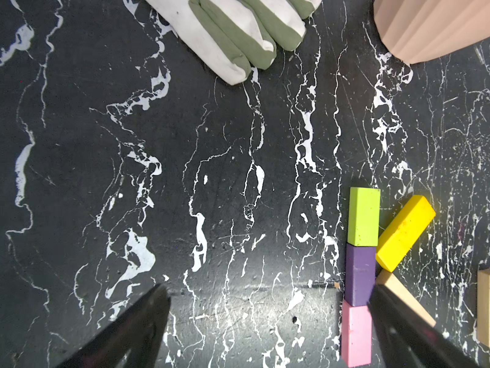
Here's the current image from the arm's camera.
Can u tell how long the yellow block near column 408, row 225 is
[centimeters] Roughly is fine. Answer in a sentence. Answer: Tip to tip, the yellow block near column 408, row 225 measures about 9 centimetres.
To pick up the purple block near column 359, row 279, how wide is it across? [centimeters] Roughly is fine. Answer in a sentence. Answer: The true width of the purple block near column 359, row 279 is 3 centimetres.
Along the viewing direction, how far away is the green block near column 365, row 197? [centimeters] Roughly is fine. Answer in a sentence. Answer: Measured from the camera, the green block near column 365, row 197 is 23 centimetres away.
What gripper opening do I need for the green block near column 365, row 197? [centimeters] Roughly is fine. Answer in a sentence. Answer: The real width of the green block near column 365, row 197 is roughly 3 centimetres.
